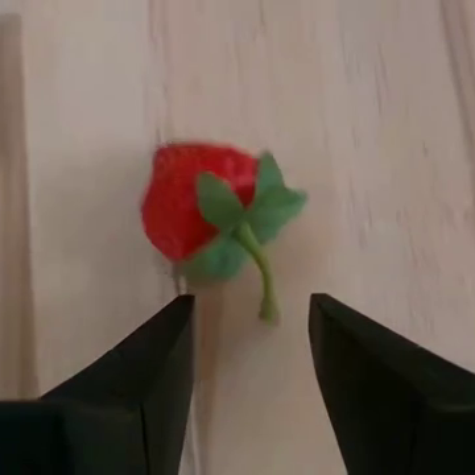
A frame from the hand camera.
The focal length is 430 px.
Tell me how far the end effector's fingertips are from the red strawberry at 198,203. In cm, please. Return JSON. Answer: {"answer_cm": 3.5}
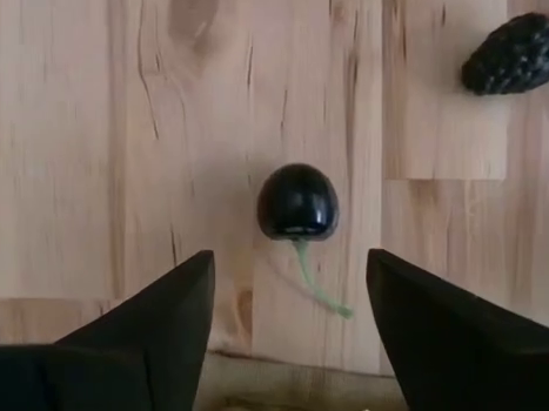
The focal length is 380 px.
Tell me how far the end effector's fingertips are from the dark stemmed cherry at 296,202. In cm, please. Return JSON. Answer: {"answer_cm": 1.8}
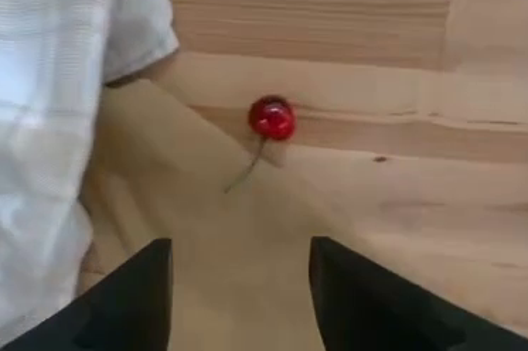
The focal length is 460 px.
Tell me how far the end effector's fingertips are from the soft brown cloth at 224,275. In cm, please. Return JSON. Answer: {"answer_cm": 14.9}
